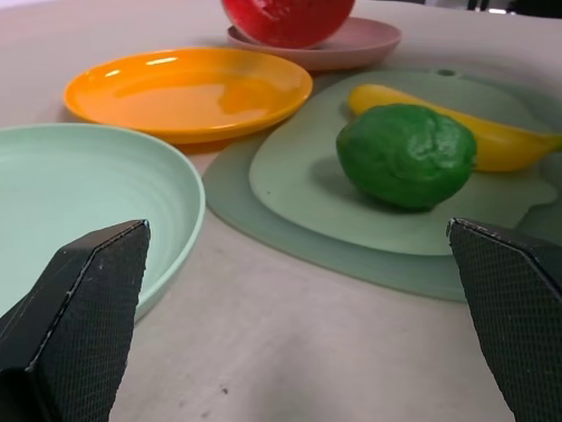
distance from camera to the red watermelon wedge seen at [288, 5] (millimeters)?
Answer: 463
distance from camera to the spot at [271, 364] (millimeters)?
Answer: 162
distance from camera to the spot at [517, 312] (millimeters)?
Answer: 76
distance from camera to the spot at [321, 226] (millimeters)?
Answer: 225
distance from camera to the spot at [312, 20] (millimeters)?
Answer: 468
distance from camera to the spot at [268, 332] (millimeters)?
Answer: 174
